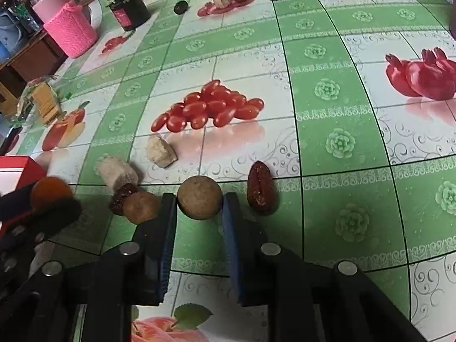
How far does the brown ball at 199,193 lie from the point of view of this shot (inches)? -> Maybe 4 inches.
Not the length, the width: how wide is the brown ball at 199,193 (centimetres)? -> About 2 centimetres across.
